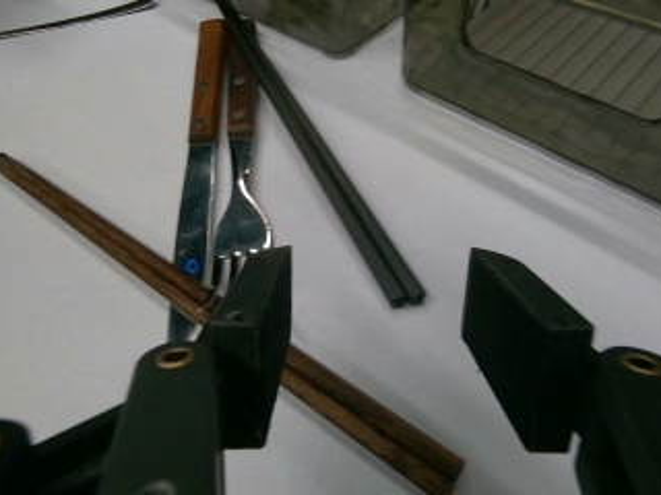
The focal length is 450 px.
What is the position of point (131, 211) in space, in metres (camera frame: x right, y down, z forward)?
(-0.089, -0.016, 0.200)

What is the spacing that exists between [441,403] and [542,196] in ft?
0.305

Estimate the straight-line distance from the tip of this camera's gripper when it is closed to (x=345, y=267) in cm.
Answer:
5.7

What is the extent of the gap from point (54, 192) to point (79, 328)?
2.99 inches

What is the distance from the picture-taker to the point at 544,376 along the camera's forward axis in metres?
0.070

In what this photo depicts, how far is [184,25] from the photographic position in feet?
0.940

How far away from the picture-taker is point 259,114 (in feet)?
0.746

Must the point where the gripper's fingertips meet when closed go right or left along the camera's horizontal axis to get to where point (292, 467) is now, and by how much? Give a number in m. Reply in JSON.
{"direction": "left", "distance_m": 0.021}

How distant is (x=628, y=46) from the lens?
0.730 ft

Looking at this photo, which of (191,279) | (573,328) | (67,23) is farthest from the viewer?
(67,23)

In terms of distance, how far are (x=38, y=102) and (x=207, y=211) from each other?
15.2 centimetres

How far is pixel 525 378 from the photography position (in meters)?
0.075

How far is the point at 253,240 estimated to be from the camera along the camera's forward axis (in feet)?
0.588

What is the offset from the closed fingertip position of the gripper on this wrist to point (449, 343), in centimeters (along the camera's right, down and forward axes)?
(2.9, 2.5, 3.5)

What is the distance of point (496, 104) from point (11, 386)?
0.219m

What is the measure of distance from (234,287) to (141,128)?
181 millimetres

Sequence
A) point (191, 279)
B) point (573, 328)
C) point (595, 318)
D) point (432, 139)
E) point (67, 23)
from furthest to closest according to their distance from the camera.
point (67, 23) → point (432, 139) → point (191, 279) → point (595, 318) → point (573, 328)

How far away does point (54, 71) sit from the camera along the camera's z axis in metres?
0.275

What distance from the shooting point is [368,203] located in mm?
186

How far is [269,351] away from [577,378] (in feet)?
0.164

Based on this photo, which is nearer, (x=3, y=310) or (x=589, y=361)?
(x=589, y=361)

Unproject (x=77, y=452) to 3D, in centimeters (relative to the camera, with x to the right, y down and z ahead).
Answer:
(-3.6, 3.0, 6.4)

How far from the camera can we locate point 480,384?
13.9cm

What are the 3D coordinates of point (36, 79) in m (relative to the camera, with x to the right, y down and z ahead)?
(-0.179, -0.103, 0.273)

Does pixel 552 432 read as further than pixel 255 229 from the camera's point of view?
No

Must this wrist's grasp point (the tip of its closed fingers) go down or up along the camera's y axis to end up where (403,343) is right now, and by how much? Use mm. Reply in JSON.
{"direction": "down", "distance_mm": 25}
